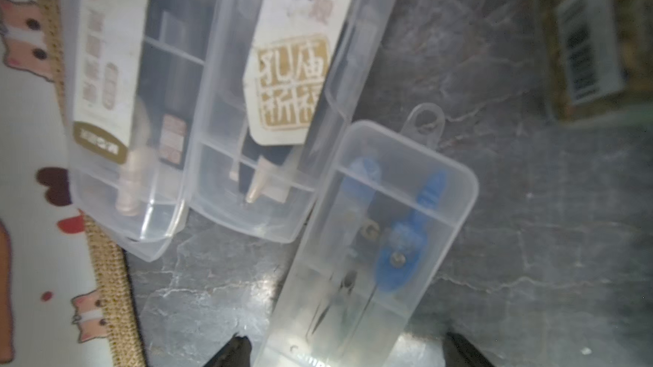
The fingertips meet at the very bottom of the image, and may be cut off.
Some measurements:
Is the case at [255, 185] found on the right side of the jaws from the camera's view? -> no
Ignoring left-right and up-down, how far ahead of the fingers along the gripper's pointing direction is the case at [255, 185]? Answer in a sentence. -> Counting only the direction the gripper points, the case at [255, 185] is ahead of the jaw tips by 0.6 in.
